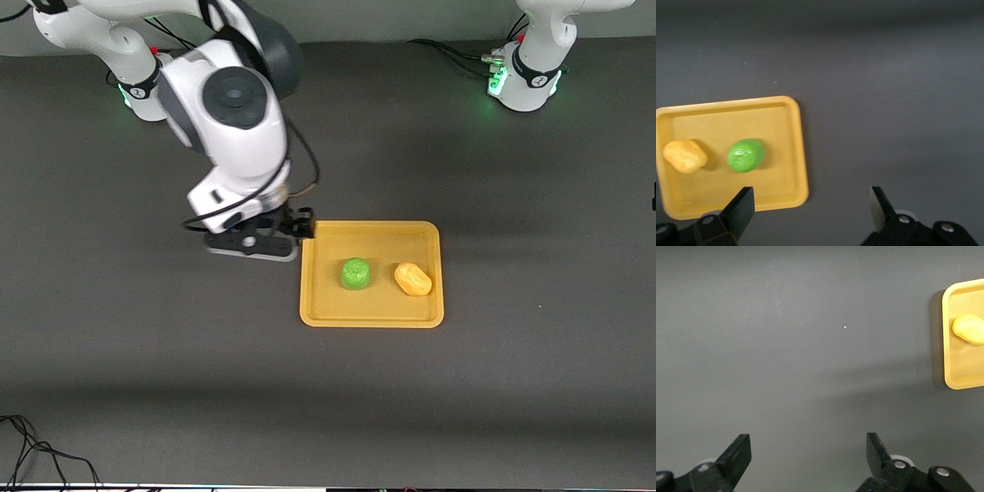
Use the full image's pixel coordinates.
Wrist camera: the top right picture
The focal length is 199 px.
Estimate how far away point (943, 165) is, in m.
0.509
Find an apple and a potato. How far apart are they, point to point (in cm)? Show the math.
Apple: at (745, 154), depth ≈ 41.7 cm
Potato: at (684, 156), depth ≈ 41.8 cm
Gap in the image plane ≈ 13.1 cm
Depth gap = 41.8 − 41.7 = 0.1 cm
Straight-line distance = √(gap in the image plane² + depth gap²) = √(13.1² + 0.1²) = 13.1 cm
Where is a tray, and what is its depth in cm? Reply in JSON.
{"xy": [718, 189], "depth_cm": 47.7}
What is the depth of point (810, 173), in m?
0.489
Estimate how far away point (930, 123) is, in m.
0.496
